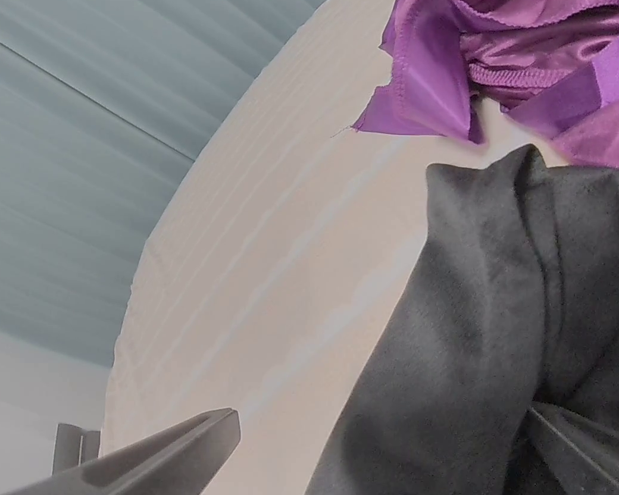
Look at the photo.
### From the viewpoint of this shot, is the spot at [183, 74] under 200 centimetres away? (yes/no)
yes

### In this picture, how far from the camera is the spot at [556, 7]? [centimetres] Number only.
7.0

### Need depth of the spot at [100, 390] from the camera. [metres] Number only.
1.857

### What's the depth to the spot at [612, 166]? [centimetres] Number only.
6.4

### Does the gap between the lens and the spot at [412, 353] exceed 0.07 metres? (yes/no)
yes

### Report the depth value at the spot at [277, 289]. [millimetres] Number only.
222

